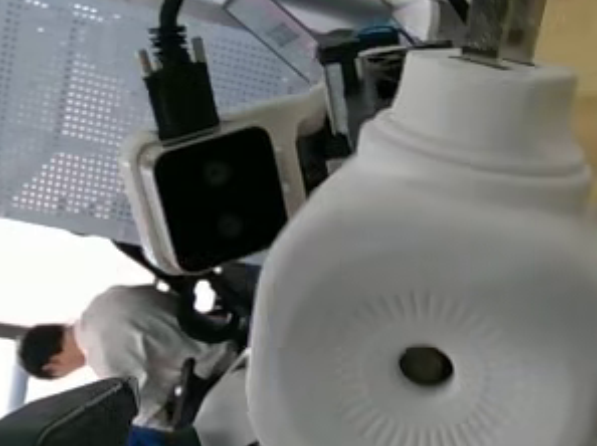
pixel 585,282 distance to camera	10cm.
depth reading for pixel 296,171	26cm.
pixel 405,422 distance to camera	12cm.
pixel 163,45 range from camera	25cm.
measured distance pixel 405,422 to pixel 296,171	15cm.
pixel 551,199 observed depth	11cm.
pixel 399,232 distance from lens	10cm.
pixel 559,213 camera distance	11cm.
